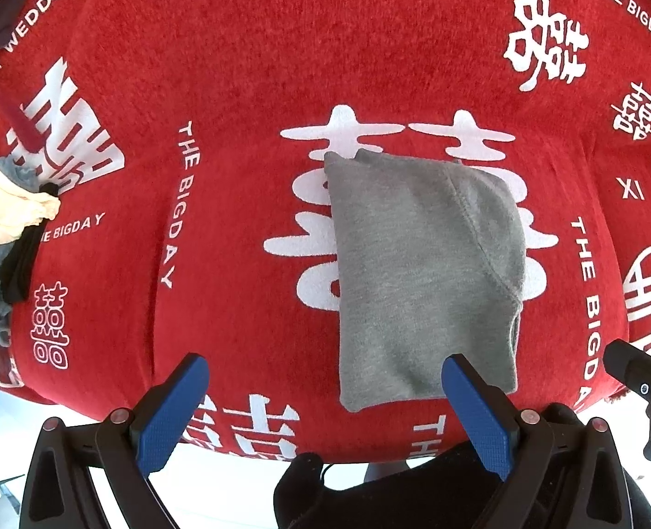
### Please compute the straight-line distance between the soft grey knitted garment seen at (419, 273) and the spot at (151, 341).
approx. 39.2 cm

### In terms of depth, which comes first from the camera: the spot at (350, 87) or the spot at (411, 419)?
the spot at (411, 419)

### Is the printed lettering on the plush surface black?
No, the printed lettering is white.

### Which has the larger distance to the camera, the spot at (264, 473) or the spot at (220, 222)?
the spot at (264, 473)

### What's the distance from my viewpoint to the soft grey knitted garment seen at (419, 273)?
approx. 27.3 cm

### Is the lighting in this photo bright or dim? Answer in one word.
Bright

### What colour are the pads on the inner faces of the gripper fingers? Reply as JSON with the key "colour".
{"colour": "blue"}

